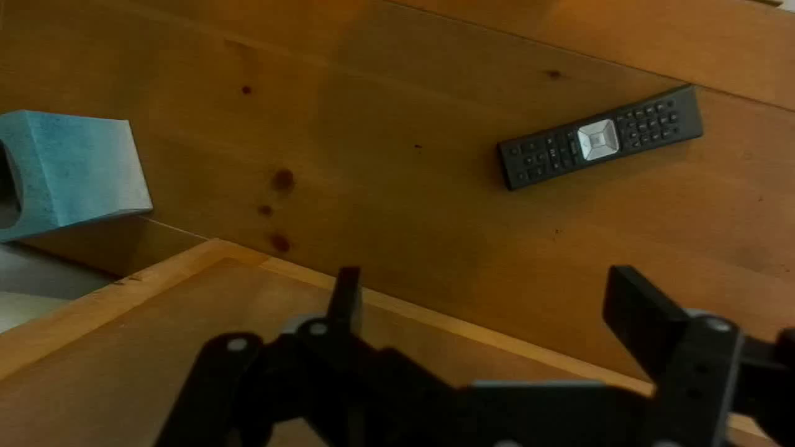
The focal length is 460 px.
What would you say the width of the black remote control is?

46 millimetres

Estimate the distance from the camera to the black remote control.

443 millimetres

